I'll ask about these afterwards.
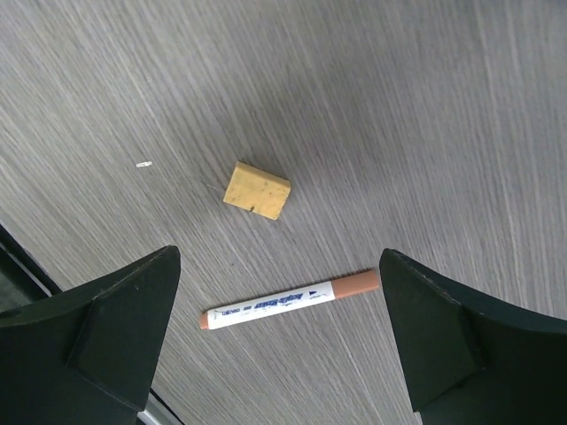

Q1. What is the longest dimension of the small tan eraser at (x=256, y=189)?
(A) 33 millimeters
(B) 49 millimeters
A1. A

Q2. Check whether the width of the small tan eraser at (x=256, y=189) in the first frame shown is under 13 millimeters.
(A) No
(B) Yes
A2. A

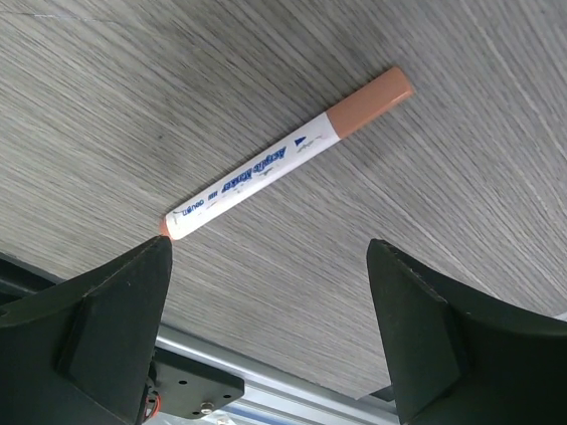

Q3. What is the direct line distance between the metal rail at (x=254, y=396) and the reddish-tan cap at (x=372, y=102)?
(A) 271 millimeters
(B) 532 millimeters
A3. A

